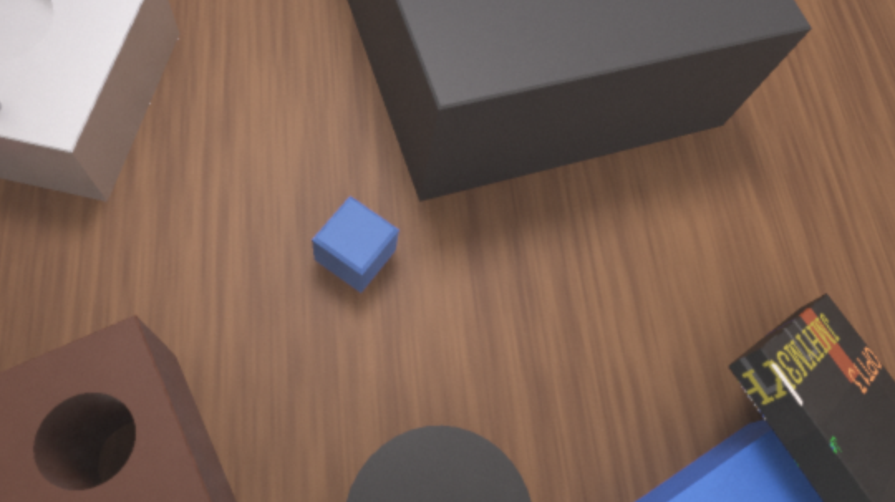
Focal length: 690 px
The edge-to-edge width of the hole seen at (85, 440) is 2.3 cm.
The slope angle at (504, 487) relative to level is 0 deg.
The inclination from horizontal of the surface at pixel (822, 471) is 57 deg.
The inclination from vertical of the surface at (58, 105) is 90 deg.
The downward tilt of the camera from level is 66 deg.
